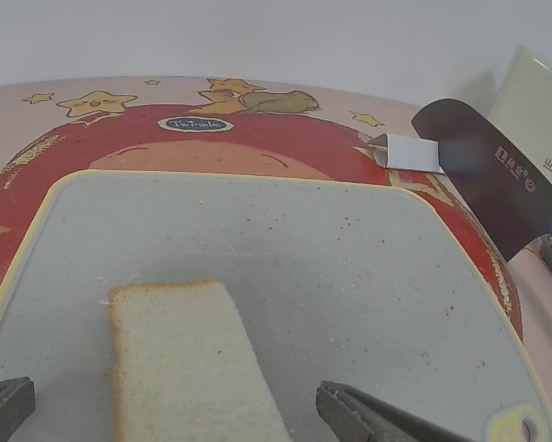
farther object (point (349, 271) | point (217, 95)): point (217, 95)
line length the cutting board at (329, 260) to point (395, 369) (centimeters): 6
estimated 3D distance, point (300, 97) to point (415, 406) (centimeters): 36
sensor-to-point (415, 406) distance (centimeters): 11
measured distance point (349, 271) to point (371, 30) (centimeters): 41
